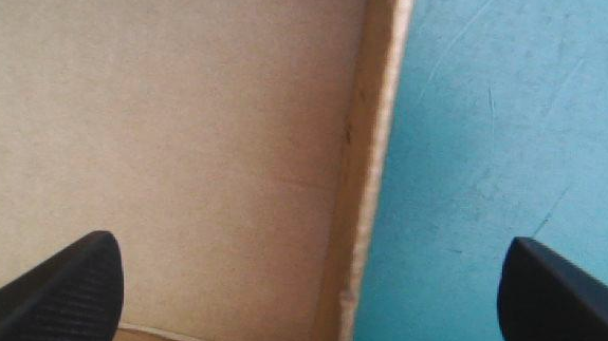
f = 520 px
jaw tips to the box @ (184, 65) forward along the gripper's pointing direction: 117mm
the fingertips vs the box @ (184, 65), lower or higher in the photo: lower
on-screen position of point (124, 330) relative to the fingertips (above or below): below
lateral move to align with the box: left 54mm
